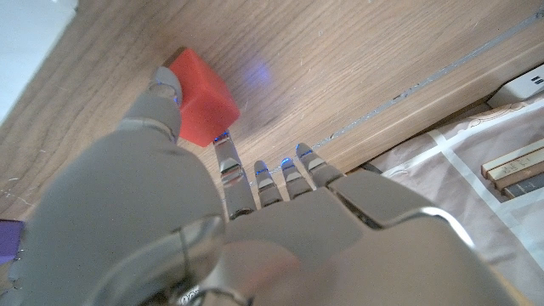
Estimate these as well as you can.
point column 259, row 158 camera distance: 311 millimetres
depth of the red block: 116 millimetres
